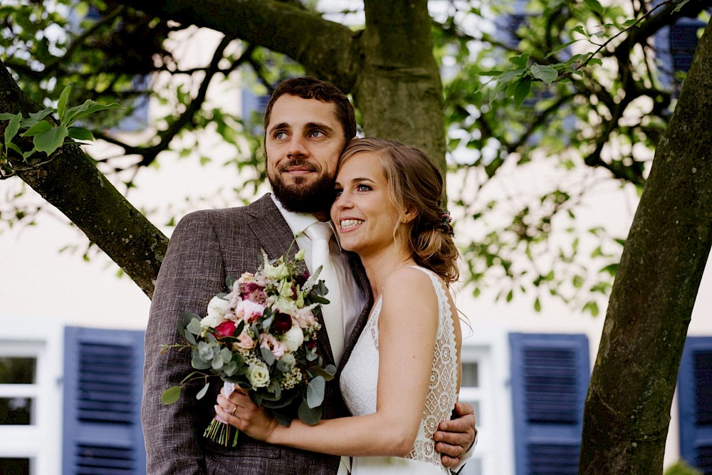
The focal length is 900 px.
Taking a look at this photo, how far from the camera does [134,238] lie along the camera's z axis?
2699 mm

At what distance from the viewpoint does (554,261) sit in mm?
5695

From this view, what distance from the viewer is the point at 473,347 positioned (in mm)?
6695

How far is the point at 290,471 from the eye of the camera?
7.62 ft

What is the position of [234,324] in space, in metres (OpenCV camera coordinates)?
(-0.28, 0.20, 2.11)

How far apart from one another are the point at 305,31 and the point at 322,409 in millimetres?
1821

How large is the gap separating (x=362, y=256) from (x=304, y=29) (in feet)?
4.35

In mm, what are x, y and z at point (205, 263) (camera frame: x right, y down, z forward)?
(-401, 68, 2408)

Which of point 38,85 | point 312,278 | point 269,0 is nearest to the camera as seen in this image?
point 312,278

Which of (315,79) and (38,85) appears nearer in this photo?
(315,79)

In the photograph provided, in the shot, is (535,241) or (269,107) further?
(535,241)

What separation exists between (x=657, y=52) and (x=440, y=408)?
3401mm

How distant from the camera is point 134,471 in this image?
5.97 meters

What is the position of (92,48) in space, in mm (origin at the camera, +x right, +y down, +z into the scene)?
(-1542, -1107, 5281)

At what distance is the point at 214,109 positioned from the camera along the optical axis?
5.31 meters

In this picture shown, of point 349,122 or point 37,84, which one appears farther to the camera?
point 37,84

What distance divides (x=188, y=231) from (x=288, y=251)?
0.98 feet

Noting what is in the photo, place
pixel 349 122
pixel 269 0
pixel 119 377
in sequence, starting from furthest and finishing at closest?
pixel 119 377, pixel 269 0, pixel 349 122

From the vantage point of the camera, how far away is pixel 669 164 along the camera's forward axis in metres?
2.54

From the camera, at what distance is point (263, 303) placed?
2135mm

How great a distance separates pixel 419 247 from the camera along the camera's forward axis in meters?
2.76

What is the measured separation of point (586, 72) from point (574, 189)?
8.00 ft

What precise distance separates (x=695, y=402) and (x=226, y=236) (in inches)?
199
